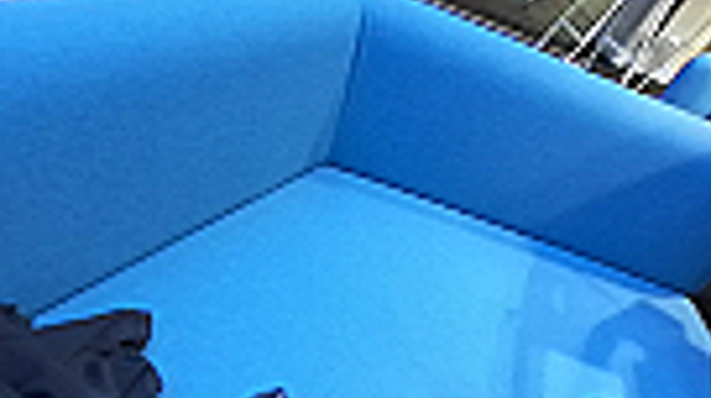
- does the camera sit more than 18 inches from the sofa at <410, 280>
Answer in JSON.
- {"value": true}
- What's the depth to the garment at <33, 379>? [inches] Answer in JSON.
- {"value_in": 16.7}
- Find the distance between the garment at <33, 379> and the sofa at <410, 280>. [inches] Answer in JSON.
- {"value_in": 20.7}
